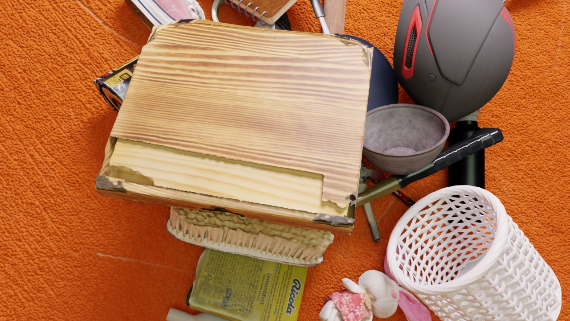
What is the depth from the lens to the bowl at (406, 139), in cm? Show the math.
Edges: (363, 137), (447, 137)
Real size across the view ≈ 13.6 cm
Apparent size = 447 - 363 = 84 px
Focal length ≈ 410 px
Distance = focal length × real size / apparent size = 410 × 13.6 / 84 = 66.4 cm
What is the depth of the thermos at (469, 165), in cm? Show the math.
Edges: (475, 111), (475, 186)
Real size across the view ≈ 13.9 cm
Apparent size = 186 - 111 = 75 px
Distance = focal length × real size / apparent size = 410 × 13.9 / 75 = 76.0 cm
